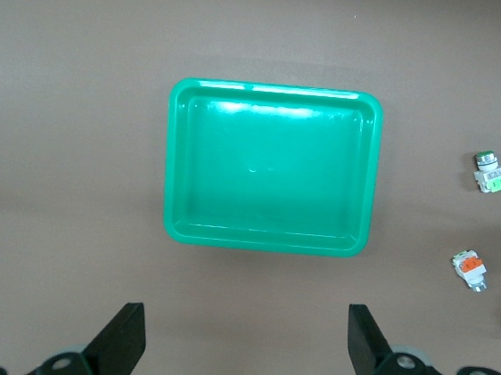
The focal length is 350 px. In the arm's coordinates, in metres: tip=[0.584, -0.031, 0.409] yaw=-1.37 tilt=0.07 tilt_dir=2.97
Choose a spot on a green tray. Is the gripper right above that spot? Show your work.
Green tray: at (266, 168)
Going straight down, the gripper lands at: (269, 179)
Error right in the picture: about -0.004 m
Error up in the picture: about 0.018 m
Picture right, in the arm's axes = (cos(yaw), sin(yaw)) = (cos(-1.37), sin(-1.37)) = (0.199, -0.980)
Picture up, in the arm's axes = (-sin(yaw), cos(yaw)) = (0.980, 0.199)
Move = error right * picture right + error up * picture up = -0.004 * (0.199, -0.980) + 0.018 * (0.980, 0.199) = (0.017, 0.008) m
Goal = tip + move = (0.584, -0.031) + (0.017, 0.008) = (0.601, -0.023) m
Length of the move = sqrt(0.017^2 + 0.008^2) = 0.019 m
Lined up (within 0.02 m)? 0.019 < 0.02, so yes
